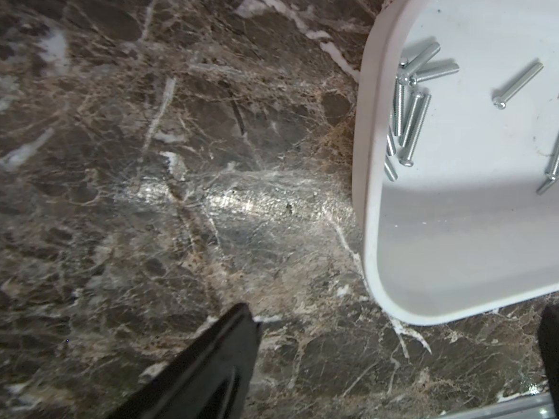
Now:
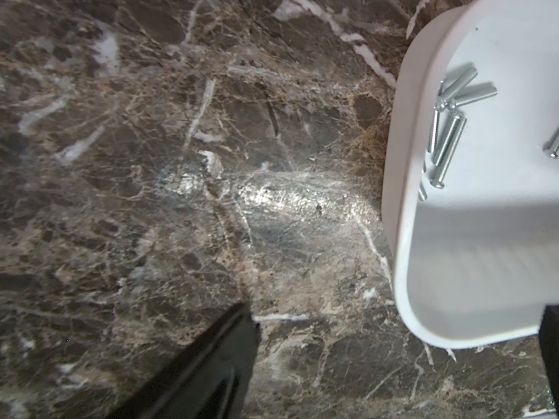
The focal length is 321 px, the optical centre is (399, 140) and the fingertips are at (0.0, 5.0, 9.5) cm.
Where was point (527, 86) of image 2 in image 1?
[490, 66]
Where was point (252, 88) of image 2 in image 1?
[216, 87]
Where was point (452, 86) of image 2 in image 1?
[414, 60]
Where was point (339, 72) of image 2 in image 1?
[306, 69]
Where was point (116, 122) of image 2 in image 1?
[67, 124]
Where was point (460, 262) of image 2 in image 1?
[433, 243]
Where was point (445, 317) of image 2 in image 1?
[419, 297]
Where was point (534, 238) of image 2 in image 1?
[506, 216]
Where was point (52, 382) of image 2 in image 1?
[0, 405]
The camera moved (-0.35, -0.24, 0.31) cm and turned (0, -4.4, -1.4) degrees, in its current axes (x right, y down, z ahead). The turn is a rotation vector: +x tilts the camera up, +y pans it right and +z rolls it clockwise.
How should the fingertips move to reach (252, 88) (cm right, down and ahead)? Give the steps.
In image 1: (216, 87)
Lens distortion: small
Without the rotation = (216, 87) rotated by (0, 4.4, 1.4) degrees = (249, 85)
Shift in x = 249 − 252 = -3 px, too small to triangulate
Depth by eye ≈ 15.4 cm
Right of the camera ≈ -7.0 cm
Down from the camera ≈ -2.3 cm
Offset = (right, down, depth) − fingertips = (-7.0, -2.3, 15.4) − (0.0, 5.0, 9.5) = (-7.0, -7.3, 5.9) cm
Is that point where the fingertips would close? no
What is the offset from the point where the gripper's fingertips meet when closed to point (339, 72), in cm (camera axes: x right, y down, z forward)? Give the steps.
In image 1: (306, 69)
Lens distortion: small
Without the rotation = (306, 69) rotated by (0, 4.4, 1.4) degrees = (334, 68)
Shift in x = 334 − 339 = -5 px, too small to triangulate
Depth by eye ≈ 16.5 cm
Right of the camera ≈ -3.1 cm
Down from the camera ≈ -3.3 cm
Offset = (right, down, depth) − fingertips = (-3.1, -3.3, 16.5) − (0.0, 5.0, 9.5) = (-3.1, -8.3, 7.0) cm
Is that point where the fingertips would close? no
